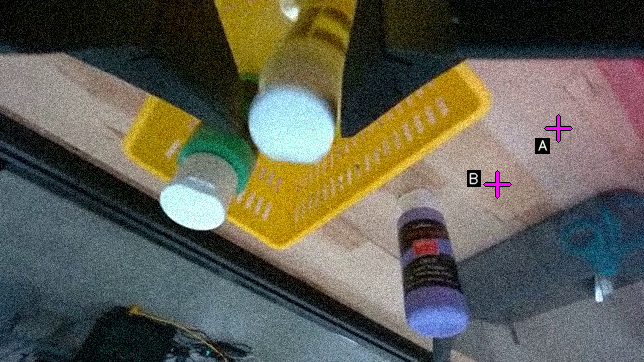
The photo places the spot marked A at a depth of 205 millimetres.
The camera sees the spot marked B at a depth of 238 millimetres.
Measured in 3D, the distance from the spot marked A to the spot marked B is 53 millimetres.
